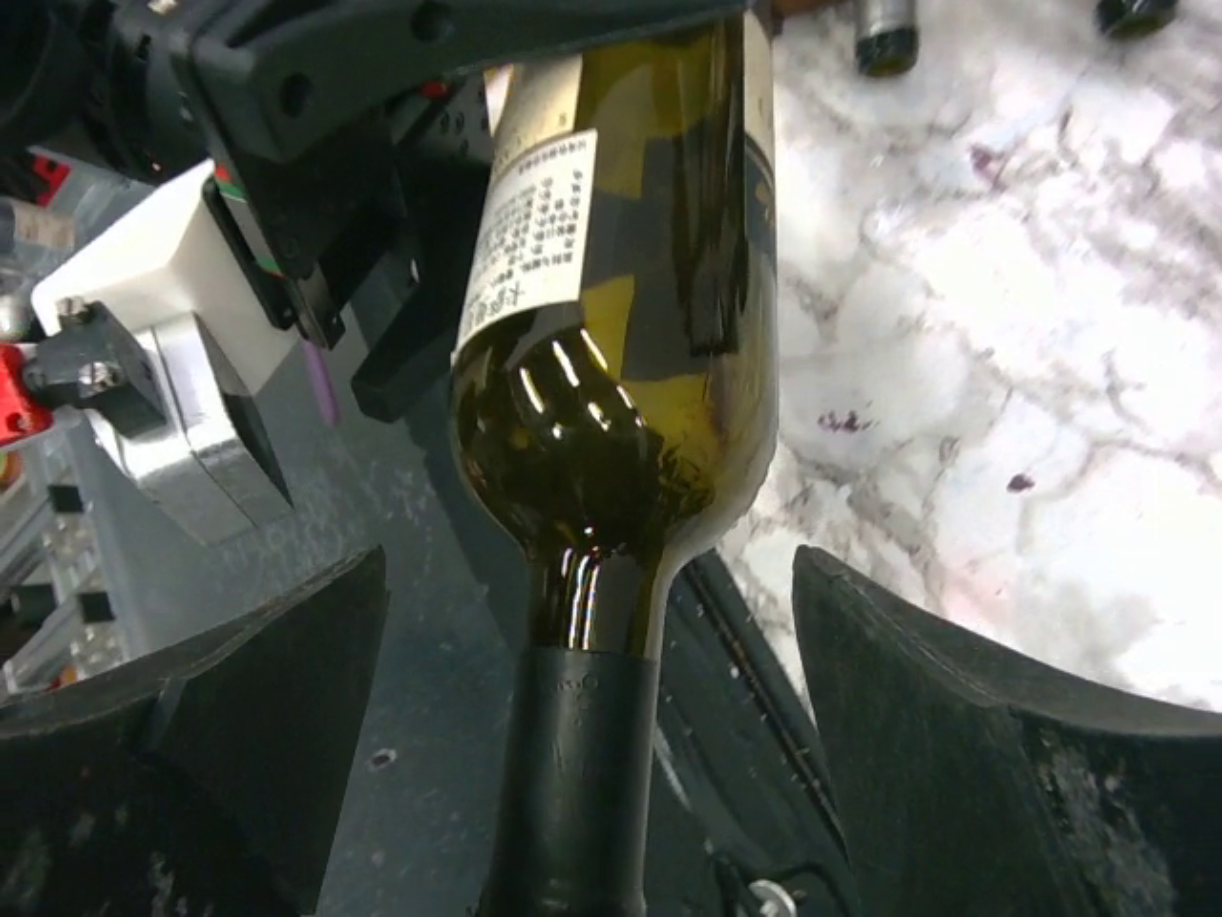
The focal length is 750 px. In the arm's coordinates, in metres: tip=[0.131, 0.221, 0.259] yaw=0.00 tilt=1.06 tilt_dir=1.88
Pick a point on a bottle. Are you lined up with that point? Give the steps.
Bottle: at (613, 411)
Going straight down, the gripper lands at: (587, 562)
Offset right in the picture: about 0.010 m
Offset up in the picture: about 0.028 m
Picture right, in the arm's axes = (cos(yaw), sin(yaw)) = (cos(0.00), sin(0.00)) = (1.000, 0.000)
Picture up, in the arm's axes = (-sin(yaw), cos(yaw)) = (0.000, 1.000)
Move = offset right * picture right + offset up * picture up = 0.010 * (1.000, 0.000) + 0.028 * (0.000, 1.000) = (0.010, 0.028) m
Target = tip + move = (0.131, 0.221) + (0.010, 0.028) = (0.141, 0.249) m
Length of the move = sqrt(0.010^2 + 0.028^2) = 0.030 m
Lined up (within 0.02 m)? 0.030 >= 0.02, so no
